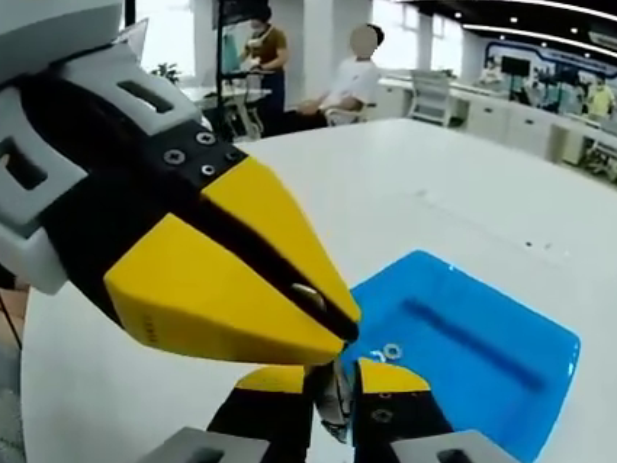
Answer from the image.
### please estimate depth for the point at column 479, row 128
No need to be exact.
Approximately 220 centimeters.

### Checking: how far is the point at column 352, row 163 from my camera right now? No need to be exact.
The camera is 62 centimeters from the point at column 352, row 163.

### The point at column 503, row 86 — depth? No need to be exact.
Roughly 362 centimeters from the viewpoint.

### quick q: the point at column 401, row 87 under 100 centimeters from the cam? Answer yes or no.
No

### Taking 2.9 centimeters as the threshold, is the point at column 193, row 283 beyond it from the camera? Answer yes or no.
Yes

